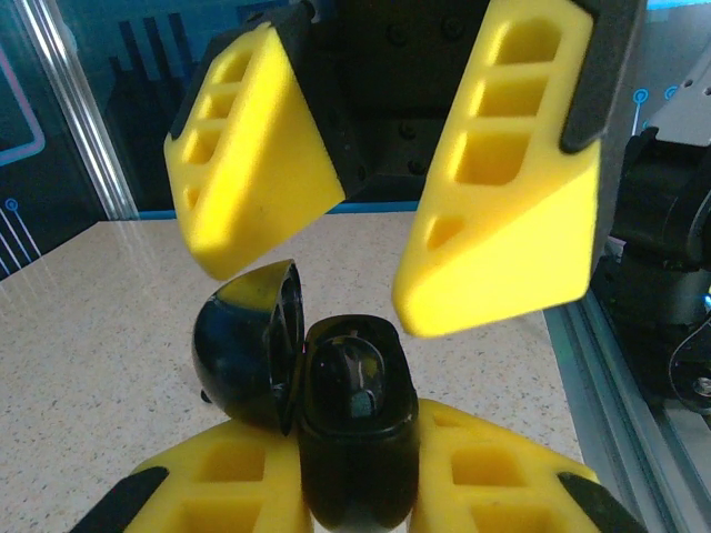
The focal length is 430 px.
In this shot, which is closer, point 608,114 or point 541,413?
point 608,114

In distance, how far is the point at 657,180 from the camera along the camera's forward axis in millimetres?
294

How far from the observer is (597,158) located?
0.062 m

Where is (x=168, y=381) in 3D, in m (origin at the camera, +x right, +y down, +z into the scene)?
(-0.165, 0.102, 0.379)

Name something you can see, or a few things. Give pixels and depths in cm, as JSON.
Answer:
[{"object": "lid", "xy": [249, 343], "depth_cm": 6.3}, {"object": "black charging case", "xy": [354, 416], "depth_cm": 6.5}]

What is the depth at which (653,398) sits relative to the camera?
296 millimetres

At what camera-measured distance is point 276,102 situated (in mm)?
112

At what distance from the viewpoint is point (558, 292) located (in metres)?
0.079

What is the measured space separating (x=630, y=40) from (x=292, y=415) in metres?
0.079

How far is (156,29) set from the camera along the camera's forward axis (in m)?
0.640

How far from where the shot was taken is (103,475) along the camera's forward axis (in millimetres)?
301

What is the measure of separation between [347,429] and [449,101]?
4.00 inches

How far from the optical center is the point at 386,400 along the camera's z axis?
2.72 inches

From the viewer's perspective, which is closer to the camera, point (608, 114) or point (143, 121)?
point (608, 114)

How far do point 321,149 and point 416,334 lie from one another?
0.076 meters

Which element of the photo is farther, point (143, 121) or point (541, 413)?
point (143, 121)

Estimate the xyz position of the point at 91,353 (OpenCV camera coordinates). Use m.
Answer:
(-0.263, 0.087, 0.427)

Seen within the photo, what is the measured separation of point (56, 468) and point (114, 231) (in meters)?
0.486
